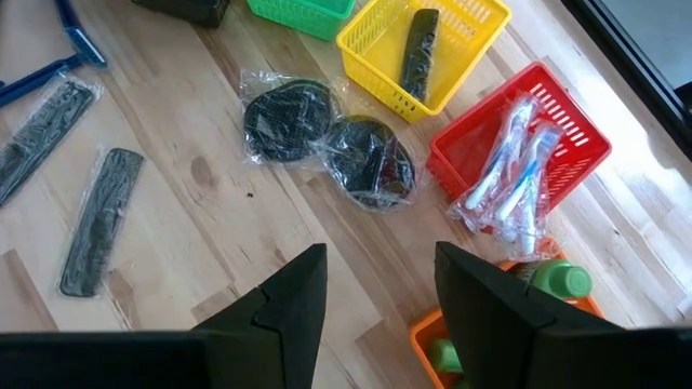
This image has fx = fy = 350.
1. For this image, determine the depth of the yellow basket seen at (371,41). Measure in mm.
367 millimetres.
2. is the bagged dark comb seen at (114,185) thinner than 10 millimetres across
No.
3. Q: distance between the green basket seen at (316,16) and the bagged dark comb seen at (114,185)? Measure in mm.
236 millimetres.
4. Whats the length of the bagged dark comb seen at (114,185)
Measure in mm.
128 millimetres.
5. Which is more close to camera, the bagged dark comb seen at (114,185) or the red basket seen at (462,145)?
The bagged dark comb.
6. how far away is the green basket seen at (316,16) from the camera in this shot
Measure in mm.
323 millimetres.
